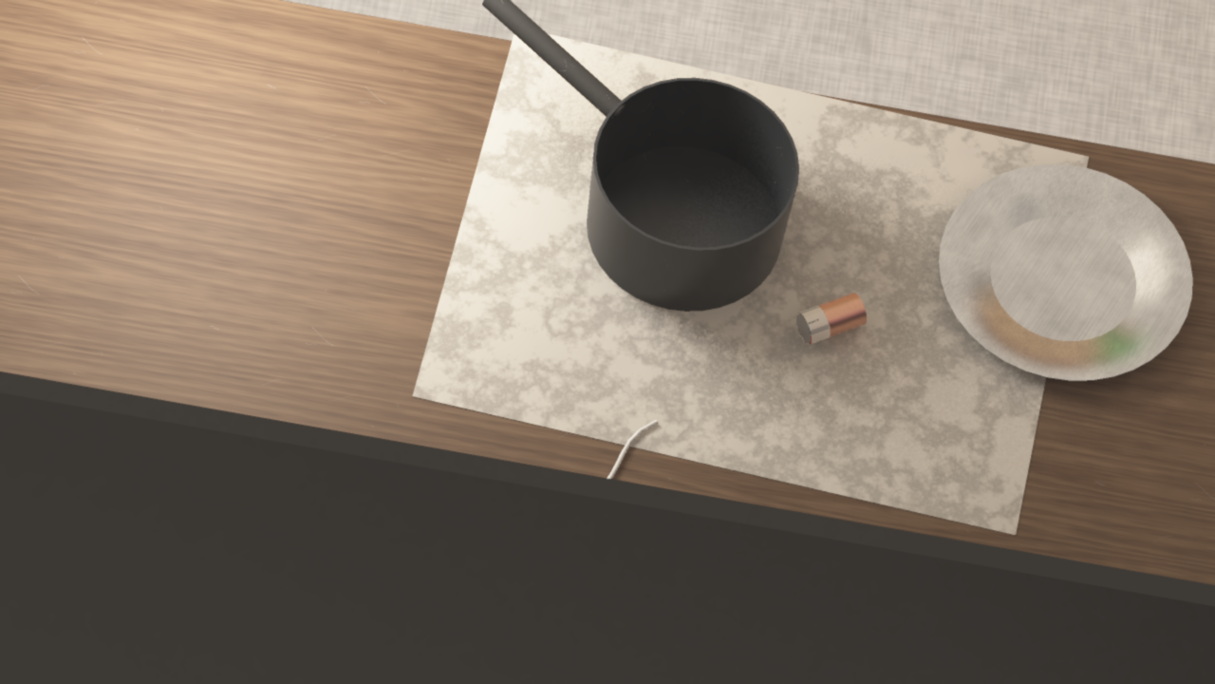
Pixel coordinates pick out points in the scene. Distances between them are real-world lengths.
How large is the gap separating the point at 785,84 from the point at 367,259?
1080 millimetres

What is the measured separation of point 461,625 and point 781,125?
27.95 inches

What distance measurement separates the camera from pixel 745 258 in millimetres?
4408

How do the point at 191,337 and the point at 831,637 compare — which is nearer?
the point at 831,637

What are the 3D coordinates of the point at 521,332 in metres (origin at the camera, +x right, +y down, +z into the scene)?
(-0.083, -0.009, 4.438)

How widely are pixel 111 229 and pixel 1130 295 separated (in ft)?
3.283

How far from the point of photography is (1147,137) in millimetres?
5431

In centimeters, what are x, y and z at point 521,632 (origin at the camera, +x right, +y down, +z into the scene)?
(-7.5, 25.2, 399.0)

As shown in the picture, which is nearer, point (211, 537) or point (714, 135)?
point (211, 537)

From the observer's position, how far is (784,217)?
4408 millimetres

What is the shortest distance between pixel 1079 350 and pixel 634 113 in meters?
0.492

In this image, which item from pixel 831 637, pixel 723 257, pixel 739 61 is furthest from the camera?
pixel 739 61

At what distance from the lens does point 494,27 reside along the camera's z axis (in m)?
5.435

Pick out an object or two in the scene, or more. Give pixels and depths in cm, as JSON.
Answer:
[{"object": "pot", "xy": [679, 181], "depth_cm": 454.1}]

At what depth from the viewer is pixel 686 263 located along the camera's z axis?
4.390m

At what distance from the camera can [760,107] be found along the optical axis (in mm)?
4468

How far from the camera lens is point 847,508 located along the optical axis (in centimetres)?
436.7

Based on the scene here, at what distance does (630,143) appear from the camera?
4528 millimetres
